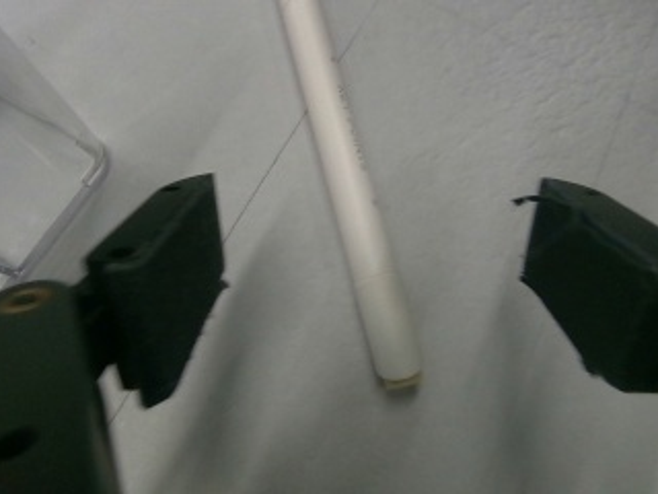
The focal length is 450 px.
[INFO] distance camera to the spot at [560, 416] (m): 0.119
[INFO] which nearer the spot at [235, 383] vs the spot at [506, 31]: spot at [235, 383]
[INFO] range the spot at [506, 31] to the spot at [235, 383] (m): 0.144
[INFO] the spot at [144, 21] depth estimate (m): 0.147
